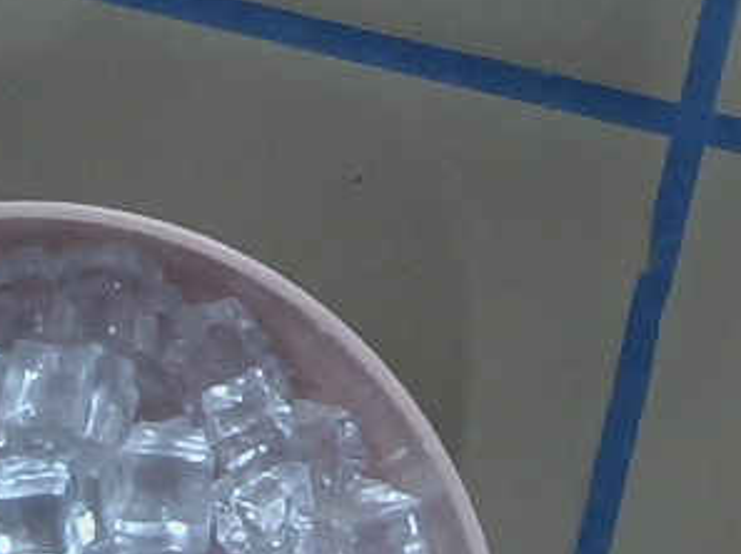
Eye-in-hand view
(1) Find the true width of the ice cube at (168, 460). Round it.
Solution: Around 2 centimetres across.
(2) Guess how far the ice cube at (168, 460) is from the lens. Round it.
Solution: 28 centimetres from the camera.
